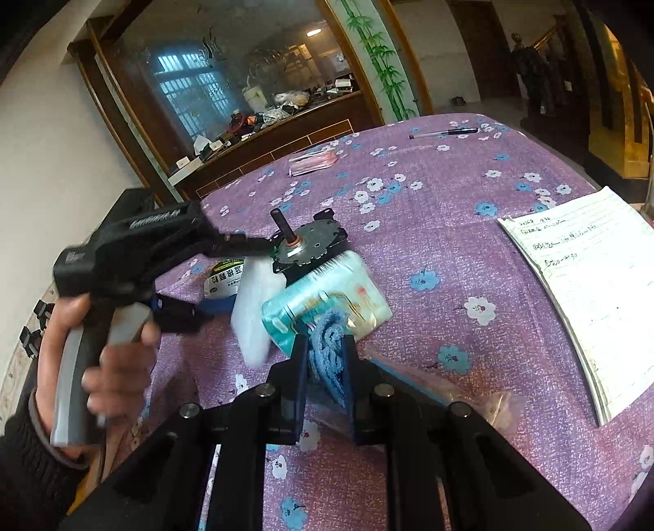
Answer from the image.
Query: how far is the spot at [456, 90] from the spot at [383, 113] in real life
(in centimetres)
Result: Just about 334.6 cm.
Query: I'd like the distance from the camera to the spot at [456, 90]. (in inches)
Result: It's about 107.7 in away.
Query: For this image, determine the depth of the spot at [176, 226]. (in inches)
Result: It's roughly 5.5 in from the lens.
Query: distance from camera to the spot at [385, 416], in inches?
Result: Approximately 2.7 in.
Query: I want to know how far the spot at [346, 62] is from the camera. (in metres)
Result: About 0.858 m from the camera.
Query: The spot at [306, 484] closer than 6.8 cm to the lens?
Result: nope
